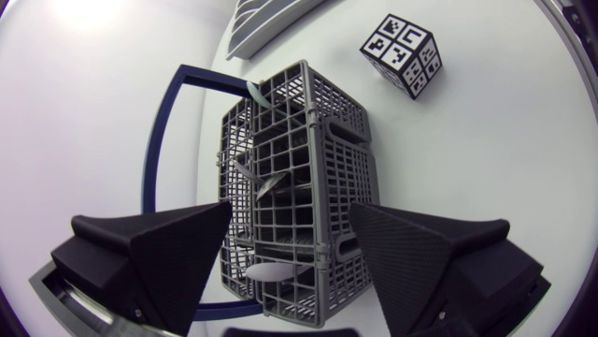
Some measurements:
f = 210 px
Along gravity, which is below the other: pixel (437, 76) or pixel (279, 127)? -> pixel (437, 76)
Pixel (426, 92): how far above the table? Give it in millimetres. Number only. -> 0
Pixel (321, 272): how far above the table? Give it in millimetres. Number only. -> 117
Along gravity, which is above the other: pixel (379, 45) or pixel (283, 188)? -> pixel (283, 188)
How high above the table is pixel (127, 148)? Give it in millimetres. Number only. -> 237
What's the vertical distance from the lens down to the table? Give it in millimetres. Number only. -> 233
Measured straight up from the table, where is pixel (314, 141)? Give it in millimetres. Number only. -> 115
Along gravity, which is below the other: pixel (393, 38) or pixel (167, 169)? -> pixel (393, 38)
